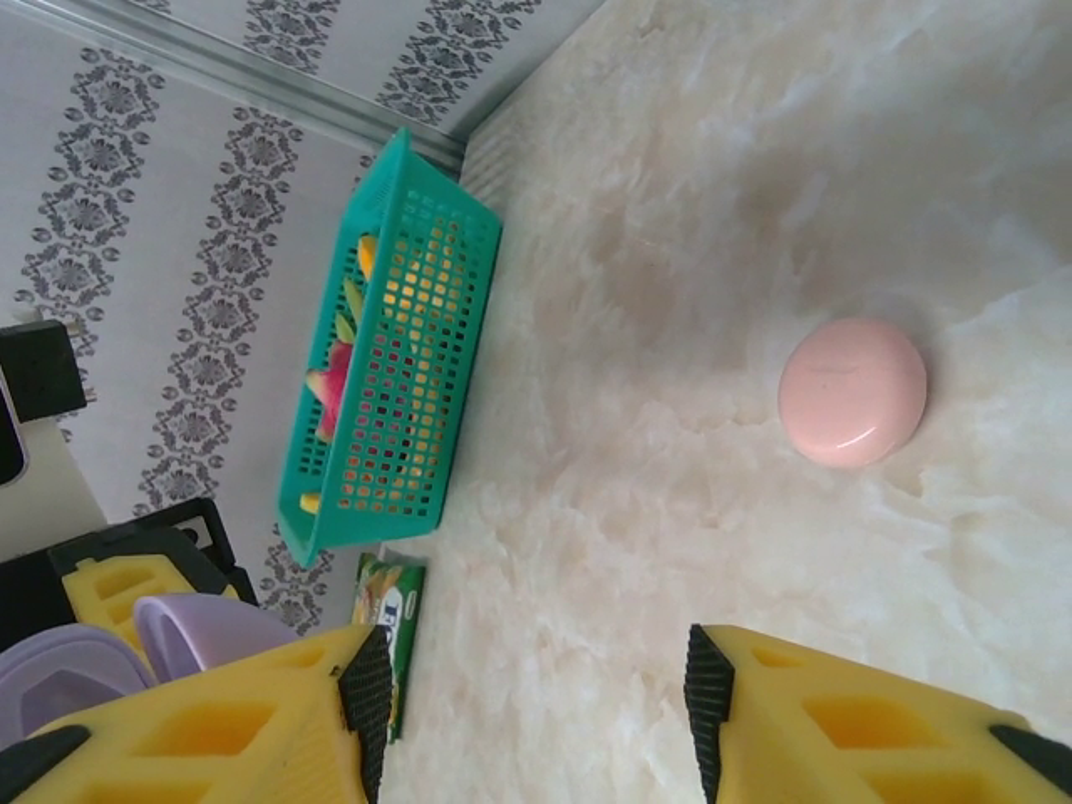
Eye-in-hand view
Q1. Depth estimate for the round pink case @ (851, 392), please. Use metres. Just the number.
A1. 0.204

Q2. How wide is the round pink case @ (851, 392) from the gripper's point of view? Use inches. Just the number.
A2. 1.8

